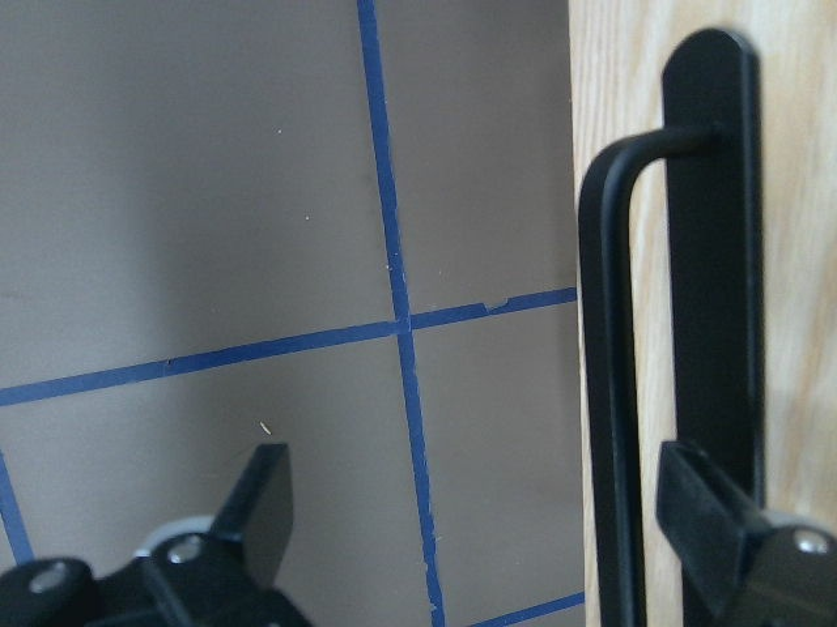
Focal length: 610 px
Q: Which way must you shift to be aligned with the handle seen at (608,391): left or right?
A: Right
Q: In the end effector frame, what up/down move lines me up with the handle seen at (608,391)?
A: Up by 2.4 cm
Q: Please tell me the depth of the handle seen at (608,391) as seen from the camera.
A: About 14.0 cm
